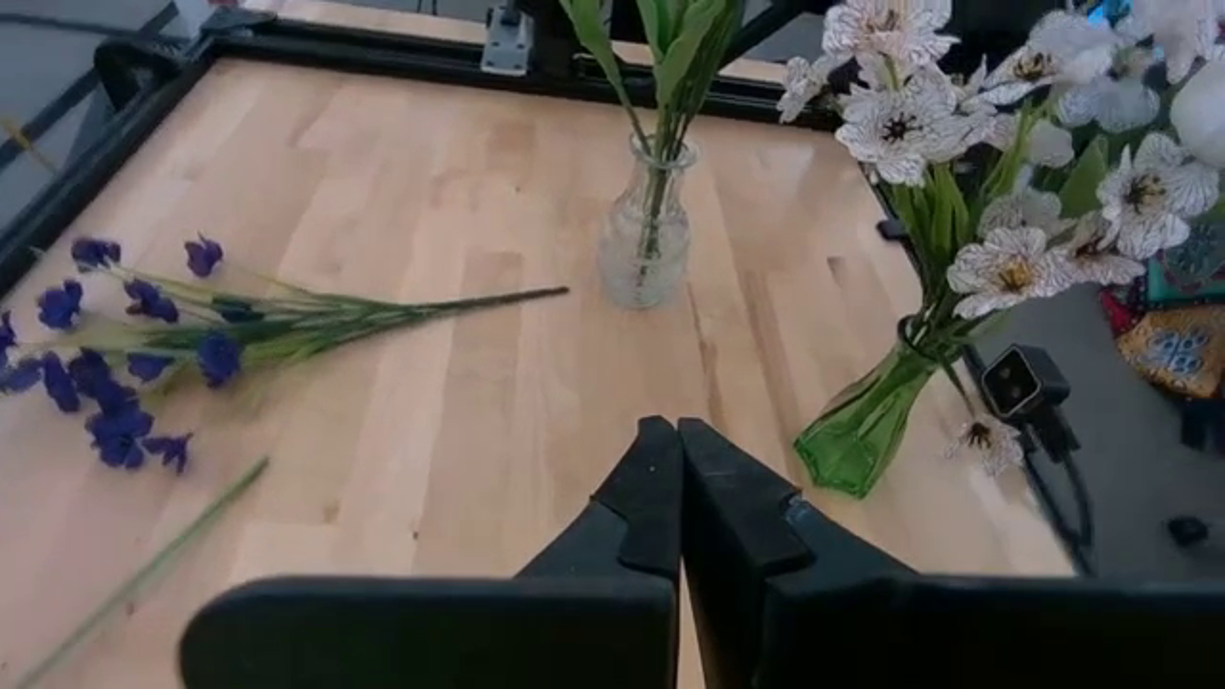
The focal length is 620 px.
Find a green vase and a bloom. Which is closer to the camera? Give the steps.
Green vase: pixel (848, 443), depth ≈ 39.1 cm
Bloom: pixel (1002, 270), depth ≈ 24.7 cm
Compare the depths: 24.7 < 39.1
Answer: bloom
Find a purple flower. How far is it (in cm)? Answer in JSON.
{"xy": [205, 255], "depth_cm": 45.3}
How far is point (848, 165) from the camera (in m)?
0.721
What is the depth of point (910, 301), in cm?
56.6
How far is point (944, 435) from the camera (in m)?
0.465
